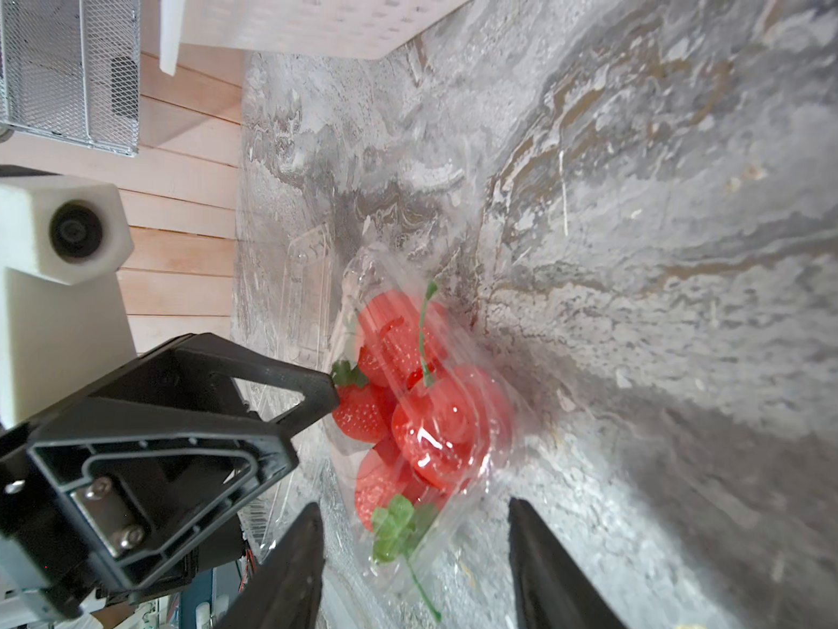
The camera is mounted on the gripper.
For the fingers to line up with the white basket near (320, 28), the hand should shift 4.4 cm to the left.
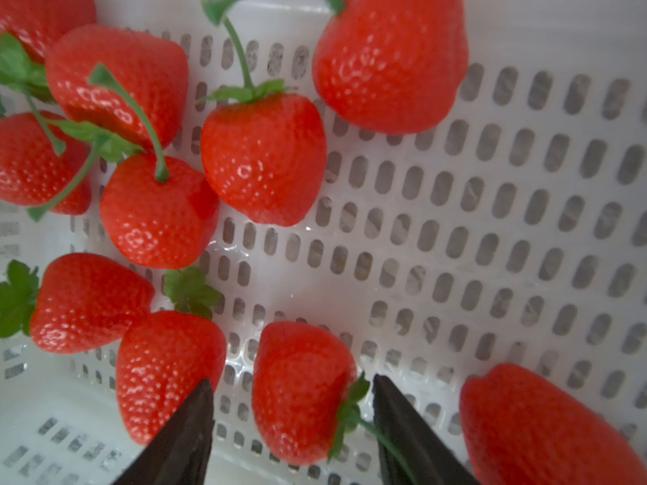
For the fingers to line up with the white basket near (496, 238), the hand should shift 6.8 cm to the right.
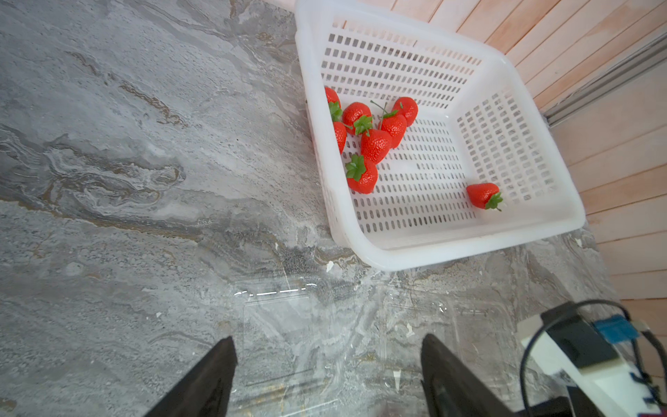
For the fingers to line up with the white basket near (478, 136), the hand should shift 24.2 cm to the right.
